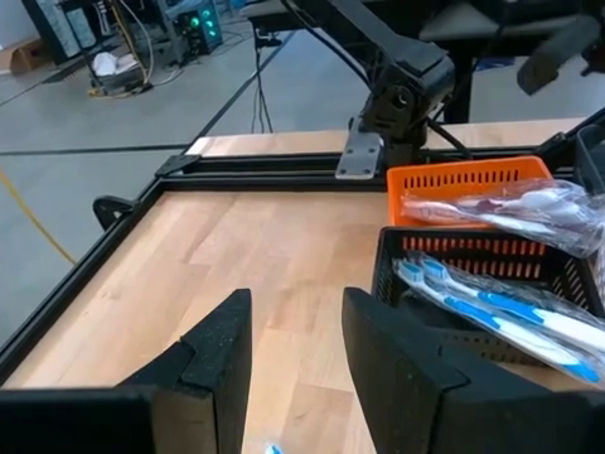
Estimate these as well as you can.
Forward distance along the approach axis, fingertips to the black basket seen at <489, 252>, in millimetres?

232 millimetres forward.

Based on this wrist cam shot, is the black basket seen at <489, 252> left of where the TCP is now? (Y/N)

N

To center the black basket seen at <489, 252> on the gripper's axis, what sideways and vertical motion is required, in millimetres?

193 millimetres right, then 84 millimetres down.

